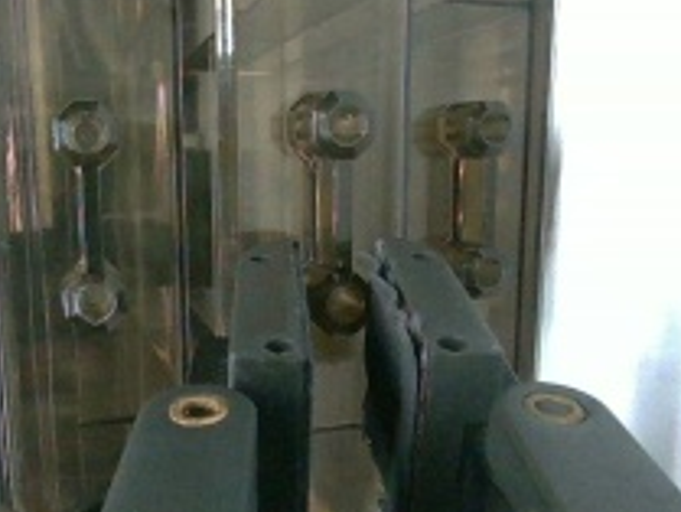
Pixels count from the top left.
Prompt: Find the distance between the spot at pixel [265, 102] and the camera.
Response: 103 mm

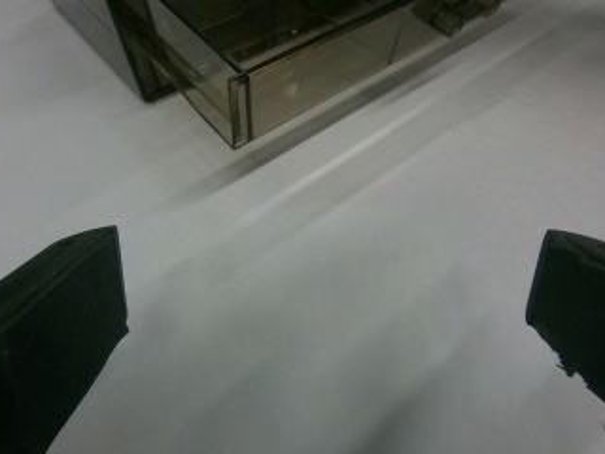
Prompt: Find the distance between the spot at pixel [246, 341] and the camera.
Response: 136 mm

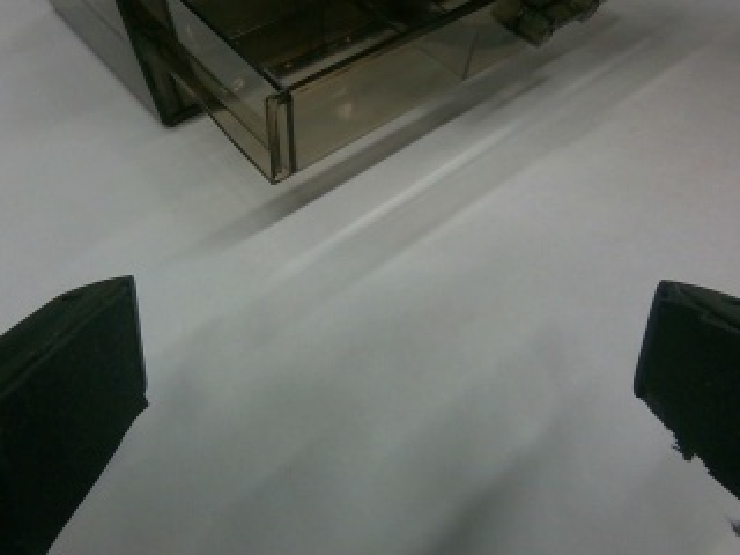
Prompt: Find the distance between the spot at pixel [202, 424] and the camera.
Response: 134 mm

